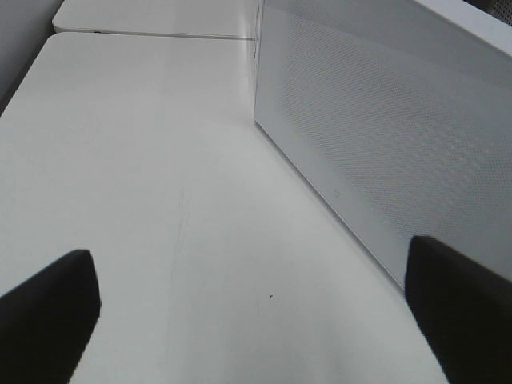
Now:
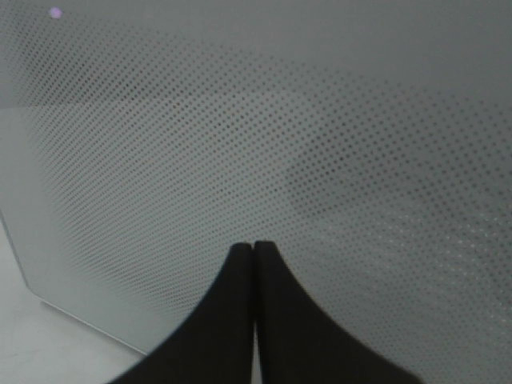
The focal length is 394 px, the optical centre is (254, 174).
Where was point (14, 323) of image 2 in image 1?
[246, 127]
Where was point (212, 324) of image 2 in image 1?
on the gripper
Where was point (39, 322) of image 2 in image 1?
[258, 129]
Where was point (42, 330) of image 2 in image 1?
[259, 133]
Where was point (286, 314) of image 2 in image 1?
on the gripper
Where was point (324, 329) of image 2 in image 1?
on the gripper
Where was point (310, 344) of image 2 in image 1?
on the gripper
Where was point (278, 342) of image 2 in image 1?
on the gripper
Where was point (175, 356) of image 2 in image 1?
on the gripper
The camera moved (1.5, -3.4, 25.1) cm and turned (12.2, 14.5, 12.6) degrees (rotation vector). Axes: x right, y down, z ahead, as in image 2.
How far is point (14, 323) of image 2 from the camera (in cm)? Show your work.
Same point in image 1: (246, 127)
Lens distortion: small
Without the rotation = (246, 127) rotated by (-12.2, -14.5, -12.6) degrees = (143, 225)
Parallax in x = 143 - 14 = 129 px
Pixels from centre = 143 - 254 = -111 px
Depth = (focal length · move right - pixels from centre · move ahead) / parallax = (394 · 1.5 - (-111) · 25.1) / 129 = (591 - (-2786.1)) / 129 = 3377.1 / 129 = 26.2 cm
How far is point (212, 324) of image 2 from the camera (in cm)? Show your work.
Same point in image 1: it moves with the camera, so can't triangulate
Depth by eye ≈ 7.6 cm
